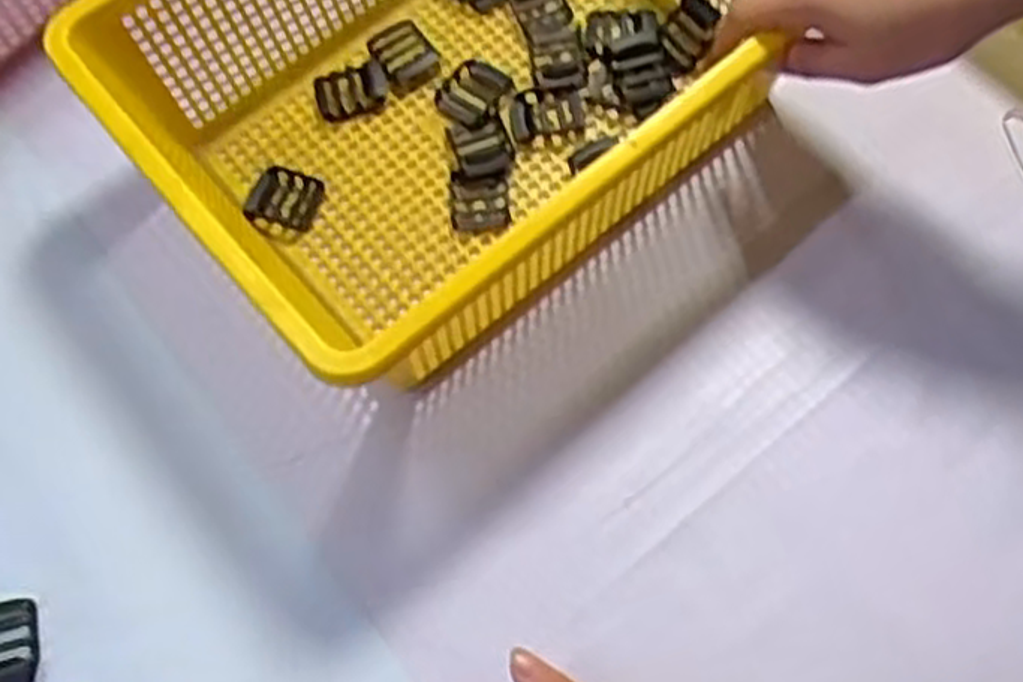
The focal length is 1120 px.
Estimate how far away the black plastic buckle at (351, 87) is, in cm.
59.4
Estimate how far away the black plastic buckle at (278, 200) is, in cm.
56.6
